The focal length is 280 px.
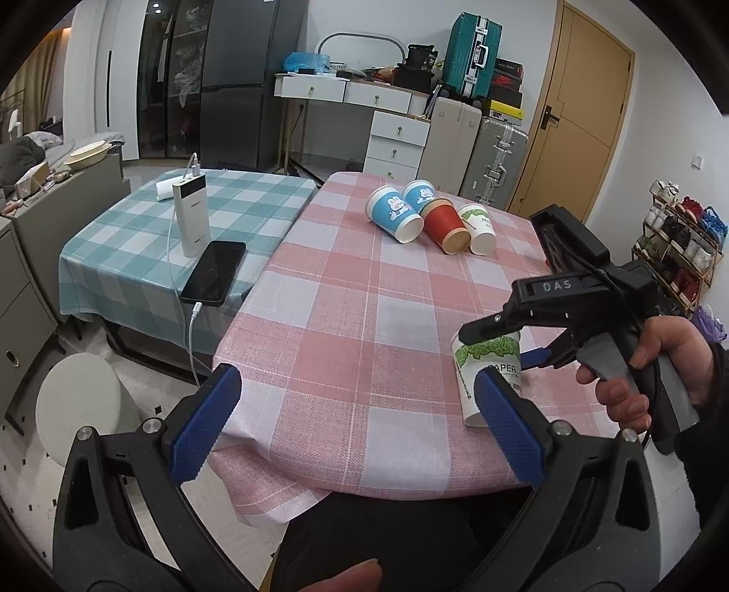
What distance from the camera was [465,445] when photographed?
0.692 ft

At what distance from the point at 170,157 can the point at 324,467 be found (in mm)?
2606

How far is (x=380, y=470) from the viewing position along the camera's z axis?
7.40 inches

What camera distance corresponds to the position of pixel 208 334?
0.438m

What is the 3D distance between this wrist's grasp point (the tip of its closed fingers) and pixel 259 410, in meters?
0.133

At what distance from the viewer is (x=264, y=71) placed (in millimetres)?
1329

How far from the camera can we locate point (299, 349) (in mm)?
268

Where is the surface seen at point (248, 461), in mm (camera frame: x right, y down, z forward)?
(-94, 153, 197)

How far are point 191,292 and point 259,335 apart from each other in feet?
0.700

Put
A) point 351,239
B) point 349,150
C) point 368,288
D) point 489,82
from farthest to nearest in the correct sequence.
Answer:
point 349,150, point 489,82, point 351,239, point 368,288

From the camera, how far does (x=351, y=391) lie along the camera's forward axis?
24.1 cm

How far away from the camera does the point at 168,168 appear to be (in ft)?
5.876

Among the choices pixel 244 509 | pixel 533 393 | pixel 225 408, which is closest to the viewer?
pixel 225 408

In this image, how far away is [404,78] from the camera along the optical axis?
4.516 ft

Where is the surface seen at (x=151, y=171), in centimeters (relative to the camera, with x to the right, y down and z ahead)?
(-177.4, -99.6, 178.6)

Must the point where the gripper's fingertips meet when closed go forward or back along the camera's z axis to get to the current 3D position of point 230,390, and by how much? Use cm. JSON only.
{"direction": "back", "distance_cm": 3.2}

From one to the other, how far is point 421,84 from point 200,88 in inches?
63.09

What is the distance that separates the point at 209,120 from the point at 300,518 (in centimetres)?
218.6

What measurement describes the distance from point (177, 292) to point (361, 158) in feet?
6.761

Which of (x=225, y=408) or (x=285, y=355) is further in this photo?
(x=285, y=355)

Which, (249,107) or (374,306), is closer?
(374,306)

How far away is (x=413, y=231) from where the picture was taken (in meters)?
0.454

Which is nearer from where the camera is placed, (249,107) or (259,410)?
(259,410)

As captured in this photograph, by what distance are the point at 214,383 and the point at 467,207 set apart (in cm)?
52.6

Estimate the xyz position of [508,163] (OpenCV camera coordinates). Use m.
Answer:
(0.991, -0.810, 1.517)

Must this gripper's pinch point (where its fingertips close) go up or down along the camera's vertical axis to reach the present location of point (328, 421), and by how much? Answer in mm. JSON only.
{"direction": "down", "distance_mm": 78}

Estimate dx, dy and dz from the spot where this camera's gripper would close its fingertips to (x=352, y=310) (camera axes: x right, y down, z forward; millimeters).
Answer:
(-5, -8, 192)
